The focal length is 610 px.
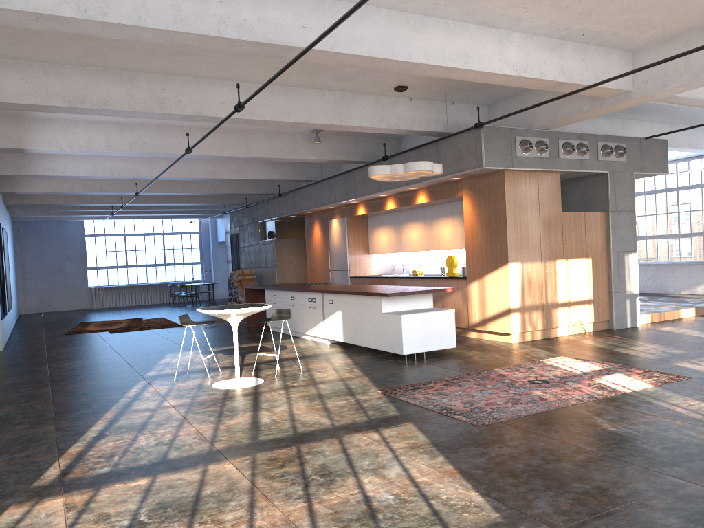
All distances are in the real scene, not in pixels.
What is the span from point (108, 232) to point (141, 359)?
17.1 metres

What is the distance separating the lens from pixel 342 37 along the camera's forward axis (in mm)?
5930

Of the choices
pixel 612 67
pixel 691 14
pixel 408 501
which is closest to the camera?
pixel 408 501

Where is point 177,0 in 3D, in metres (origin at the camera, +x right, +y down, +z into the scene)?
(-1.71, -2.35, 5.17)

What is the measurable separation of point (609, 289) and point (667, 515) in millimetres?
7791

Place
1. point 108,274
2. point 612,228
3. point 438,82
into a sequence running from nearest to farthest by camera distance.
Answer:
point 438,82 → point 612,228 → point 108,274

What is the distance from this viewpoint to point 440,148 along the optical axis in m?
10.0

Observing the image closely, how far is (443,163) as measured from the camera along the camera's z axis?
9.99 metres

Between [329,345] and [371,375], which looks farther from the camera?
[329,345]

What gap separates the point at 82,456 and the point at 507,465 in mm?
3309

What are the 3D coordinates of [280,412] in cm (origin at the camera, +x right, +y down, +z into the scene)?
(-95, 132, 591)

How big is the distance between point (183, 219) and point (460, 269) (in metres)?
17.9

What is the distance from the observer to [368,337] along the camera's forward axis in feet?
30.1

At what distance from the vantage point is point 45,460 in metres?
4.79

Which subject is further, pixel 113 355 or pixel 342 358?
pixel 113 355

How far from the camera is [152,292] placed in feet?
83.8

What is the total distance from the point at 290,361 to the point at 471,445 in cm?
472

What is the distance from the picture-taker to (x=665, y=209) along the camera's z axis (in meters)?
17.3

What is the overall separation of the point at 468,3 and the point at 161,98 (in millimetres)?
4116

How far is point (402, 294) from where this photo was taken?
332 inches

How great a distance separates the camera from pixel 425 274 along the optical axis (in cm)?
1288

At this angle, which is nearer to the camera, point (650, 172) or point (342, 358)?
point (342, 358)

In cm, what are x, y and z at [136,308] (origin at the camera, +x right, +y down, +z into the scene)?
(-925, 119, 2331)
